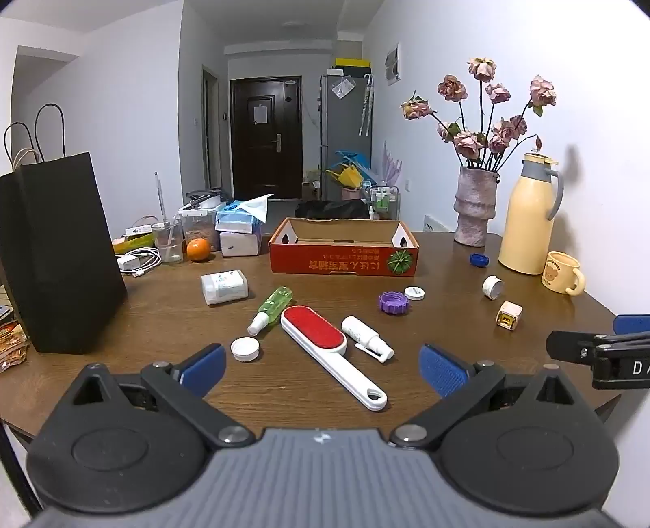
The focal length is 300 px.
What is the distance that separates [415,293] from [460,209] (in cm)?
42.6

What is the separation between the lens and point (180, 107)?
2459mm

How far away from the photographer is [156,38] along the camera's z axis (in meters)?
2.001

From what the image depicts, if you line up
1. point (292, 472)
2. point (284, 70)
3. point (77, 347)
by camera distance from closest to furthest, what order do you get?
point (292, 472)
point (77, 347)
point (284, 70)

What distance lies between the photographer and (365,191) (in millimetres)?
2420

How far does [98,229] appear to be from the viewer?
49.9cm

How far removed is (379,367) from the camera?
405 millimetres

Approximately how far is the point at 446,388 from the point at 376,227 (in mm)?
772

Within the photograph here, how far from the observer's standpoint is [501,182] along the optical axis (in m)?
1.035

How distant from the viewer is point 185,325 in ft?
1.613

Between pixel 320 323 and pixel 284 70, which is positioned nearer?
pixel 320 323

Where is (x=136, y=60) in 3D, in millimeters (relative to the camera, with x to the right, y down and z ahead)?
(-1881, -2123, 2058)

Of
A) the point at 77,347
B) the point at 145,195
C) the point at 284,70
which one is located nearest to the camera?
the point at 77,347

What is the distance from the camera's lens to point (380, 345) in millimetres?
421

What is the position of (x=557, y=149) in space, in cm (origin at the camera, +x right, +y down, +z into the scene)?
(73.2, -38.1, 68.3)

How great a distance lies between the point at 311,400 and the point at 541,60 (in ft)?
3.878

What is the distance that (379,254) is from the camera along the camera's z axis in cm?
64.6

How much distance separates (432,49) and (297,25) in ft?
9.335

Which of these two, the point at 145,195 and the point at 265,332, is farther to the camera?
the point at 145,195

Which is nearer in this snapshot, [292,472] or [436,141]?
[292,472]

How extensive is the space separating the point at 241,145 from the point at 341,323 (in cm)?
483.1

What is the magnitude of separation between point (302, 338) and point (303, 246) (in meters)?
0.266

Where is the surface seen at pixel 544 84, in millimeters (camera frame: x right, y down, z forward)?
(545, -460, 489)
